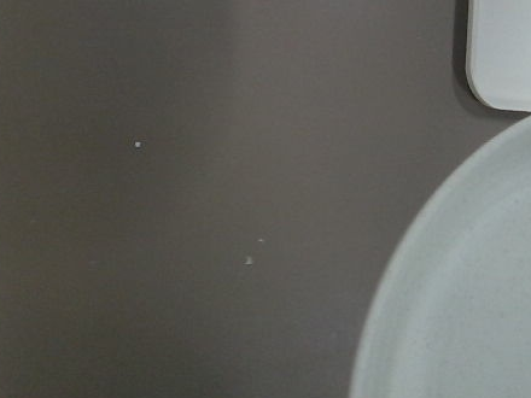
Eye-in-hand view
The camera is 0.365 m above the table.
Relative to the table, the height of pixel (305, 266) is 0.000 m.
